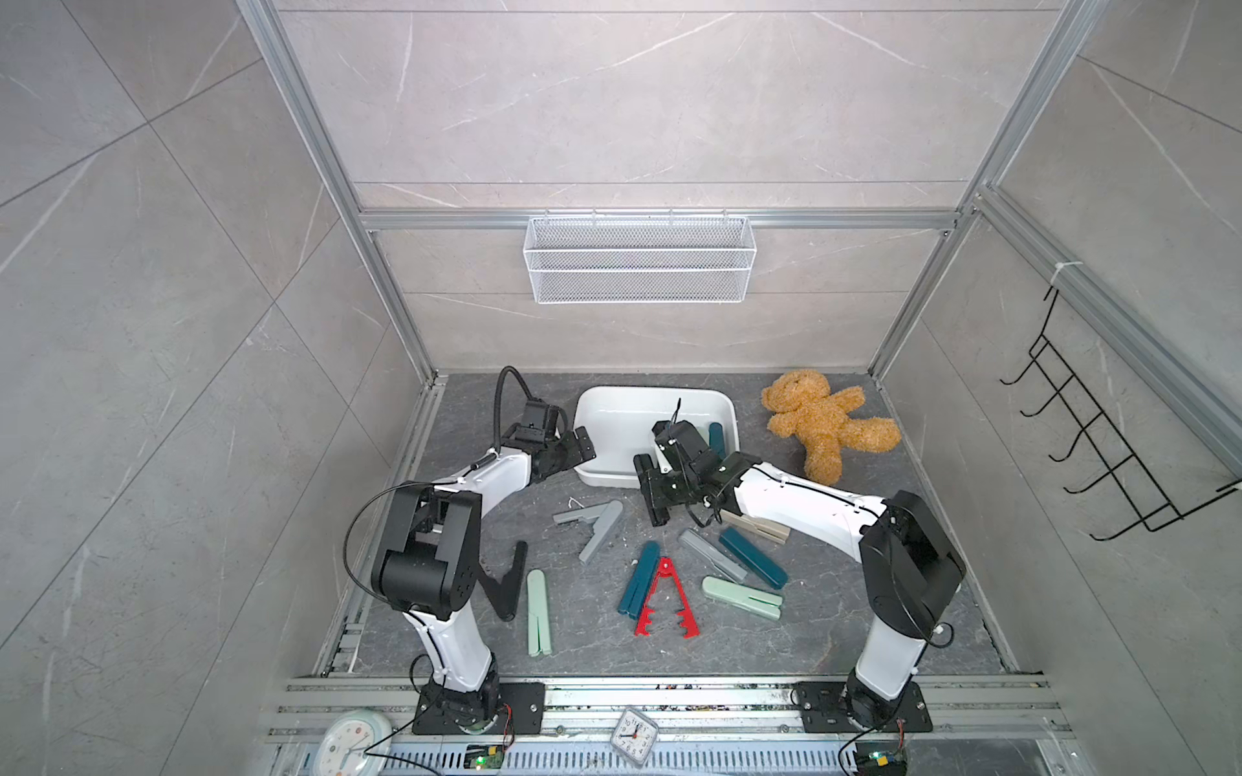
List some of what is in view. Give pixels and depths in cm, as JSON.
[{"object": "grey closed pliers", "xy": [722, 561], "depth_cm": 87.4}, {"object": "grey open pliers", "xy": [603, 517], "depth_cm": 94.8}, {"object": "teal closed pliers", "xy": [634, 600], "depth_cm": 84.2}, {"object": "red open pliers", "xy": [665, 568], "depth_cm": 87.6}]
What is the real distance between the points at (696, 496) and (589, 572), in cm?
33.7
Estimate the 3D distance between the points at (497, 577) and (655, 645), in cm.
31.7
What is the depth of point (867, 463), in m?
1.063
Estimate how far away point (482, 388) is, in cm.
120.2
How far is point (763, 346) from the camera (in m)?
1.215
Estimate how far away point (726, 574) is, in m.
0.871
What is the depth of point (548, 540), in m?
0.940
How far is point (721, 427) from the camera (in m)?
1.081
